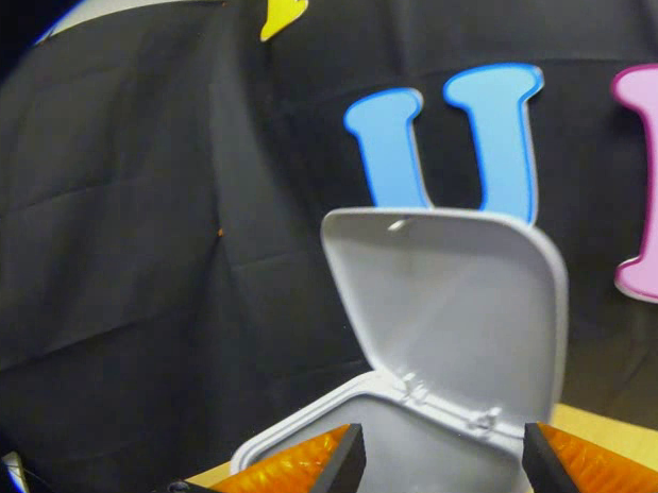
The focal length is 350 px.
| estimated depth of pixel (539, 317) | 13.9 cm |
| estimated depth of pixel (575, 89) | 25.9 cm |
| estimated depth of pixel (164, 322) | 73.7 cm |
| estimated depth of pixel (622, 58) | 19.9 cm |
